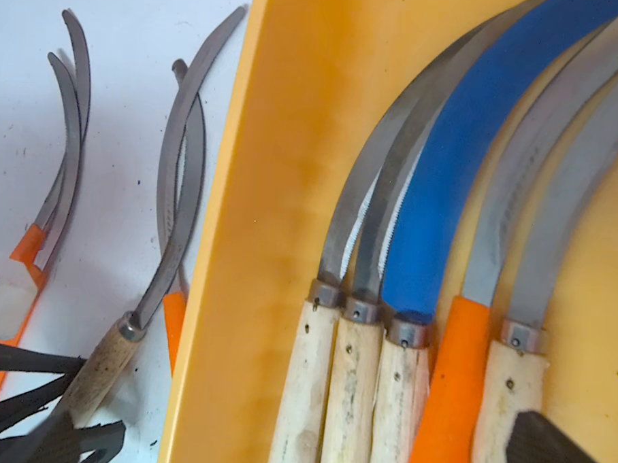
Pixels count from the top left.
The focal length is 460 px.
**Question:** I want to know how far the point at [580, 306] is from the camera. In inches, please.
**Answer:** About 7.1 inches

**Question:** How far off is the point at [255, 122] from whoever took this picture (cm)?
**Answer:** About 18.6 centimetres

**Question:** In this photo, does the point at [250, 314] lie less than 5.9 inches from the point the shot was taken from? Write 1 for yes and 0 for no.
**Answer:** 0

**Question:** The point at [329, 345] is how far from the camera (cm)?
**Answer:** About 21.6 centimetres

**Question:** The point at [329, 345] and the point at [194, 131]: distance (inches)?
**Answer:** About 6.1 inches

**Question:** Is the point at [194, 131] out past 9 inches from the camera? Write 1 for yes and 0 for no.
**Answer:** 1

